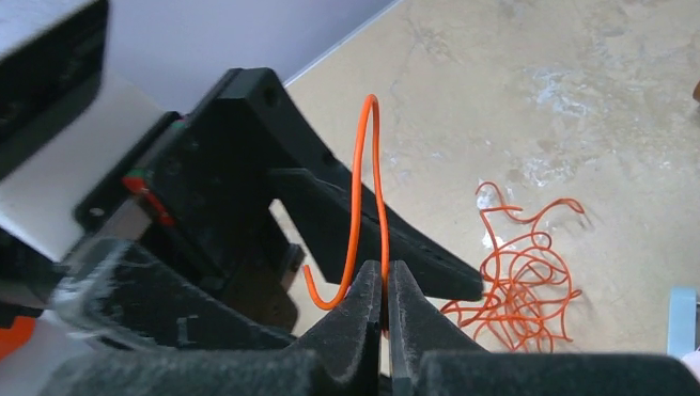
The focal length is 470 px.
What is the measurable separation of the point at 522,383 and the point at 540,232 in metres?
0.37

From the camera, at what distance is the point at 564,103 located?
0.40 m

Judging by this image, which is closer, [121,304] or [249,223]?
[121,304]

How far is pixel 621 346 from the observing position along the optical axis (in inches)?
12.15

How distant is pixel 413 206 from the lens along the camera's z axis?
1.461 feet

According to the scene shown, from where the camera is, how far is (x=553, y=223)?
36.7 cm

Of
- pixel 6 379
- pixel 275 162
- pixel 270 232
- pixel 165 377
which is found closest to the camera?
pixel 165 377

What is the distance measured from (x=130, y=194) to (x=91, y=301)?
0.141ft

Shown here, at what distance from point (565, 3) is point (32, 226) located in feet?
1.53

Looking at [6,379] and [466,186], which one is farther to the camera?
[6,379]

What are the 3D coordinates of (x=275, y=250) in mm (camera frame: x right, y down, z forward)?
(-33, 24, 210)

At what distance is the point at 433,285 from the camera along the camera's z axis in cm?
18.6

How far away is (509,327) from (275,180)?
259 mm

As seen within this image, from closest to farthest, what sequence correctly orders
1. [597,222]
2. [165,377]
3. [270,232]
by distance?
[165,377]
[270,232]
[597,222]

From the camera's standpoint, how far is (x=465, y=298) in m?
0.19

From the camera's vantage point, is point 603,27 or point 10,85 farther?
point 603,27

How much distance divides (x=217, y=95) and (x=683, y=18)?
15.83 inches

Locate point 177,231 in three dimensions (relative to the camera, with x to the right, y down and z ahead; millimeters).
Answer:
(-54, 11, 152)

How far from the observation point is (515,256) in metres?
0.37

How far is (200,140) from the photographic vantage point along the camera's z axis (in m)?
0.16

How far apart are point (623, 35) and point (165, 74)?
523 millimetres

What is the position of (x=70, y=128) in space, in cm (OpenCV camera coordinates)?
(-7.8, -1.9, 13.8)

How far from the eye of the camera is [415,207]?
17.49 inches
